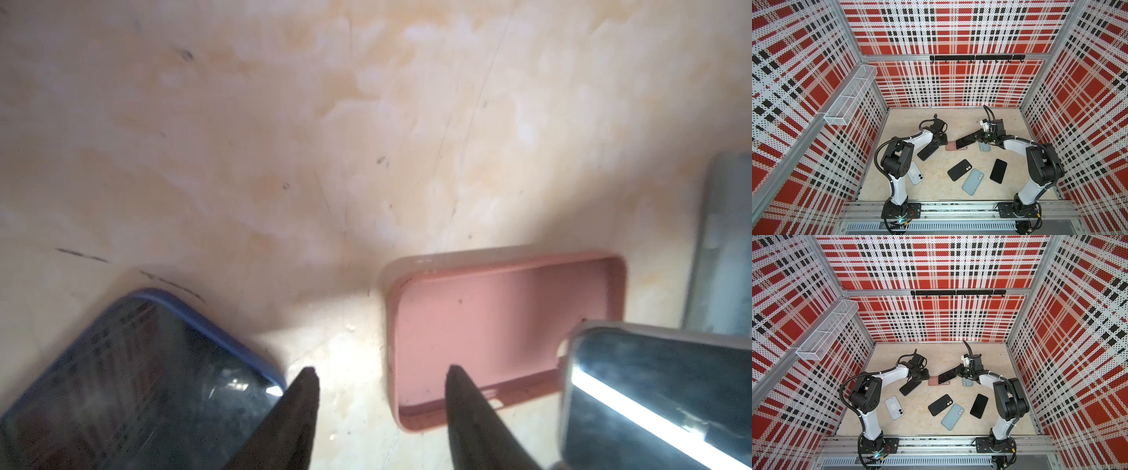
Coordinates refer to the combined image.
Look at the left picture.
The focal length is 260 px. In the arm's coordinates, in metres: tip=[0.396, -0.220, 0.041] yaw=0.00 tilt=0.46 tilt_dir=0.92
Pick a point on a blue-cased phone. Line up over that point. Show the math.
Blue-cased phone: pixel (135, 378)
Where the gripper would land: (359, 342)
Offset right in the picture ~ -0.082 m
Offset up in the picture ~ 0.005 m (measured in the arm's xy plane; from this camera angle, the point appears below the landing spot)
Picture right, in the arm's axes = (cos(yaw), sin(yaw)) = (cos(0.00), sin(0.00)) = (1.000, 0.000)
Picture up, in the arm's axes = (-sin(yaw), cos(yaw)) = (0.000, 1.000)
Move = offset right * picture right + offset up * picture up = -0.082 * (1.000, 0.000) + 0.005 * (0.000, 1.000) = (-0.082, 0.005) m
New position = tip + move = (0.396, -0.220) + (-0.082, 0.005) = (0.314, -0.215) m
Distance to move = sqrt((-0.082)**2 + 0.005**2) = 0.082 m
Lined up already (within 0.02 m)? 0.082 >= 0.02, so no
